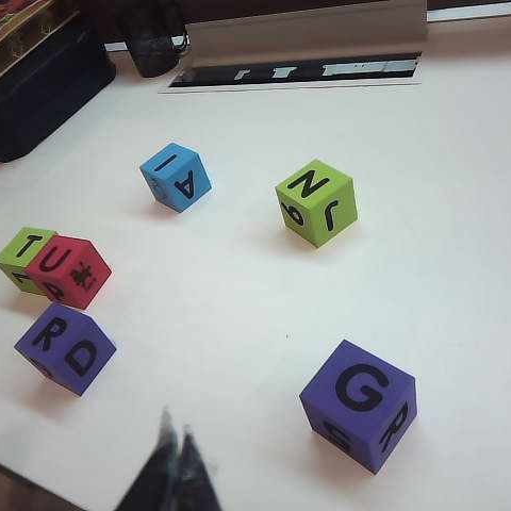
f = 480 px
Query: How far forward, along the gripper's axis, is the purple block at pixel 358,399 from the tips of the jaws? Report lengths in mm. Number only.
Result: 145
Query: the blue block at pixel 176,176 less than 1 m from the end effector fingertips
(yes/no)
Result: Yes
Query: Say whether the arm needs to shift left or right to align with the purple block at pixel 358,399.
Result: right
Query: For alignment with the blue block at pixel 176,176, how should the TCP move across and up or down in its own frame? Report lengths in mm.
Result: 51 left, 120 down
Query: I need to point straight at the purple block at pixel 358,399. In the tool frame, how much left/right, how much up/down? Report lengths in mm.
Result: 88 right, 148 down
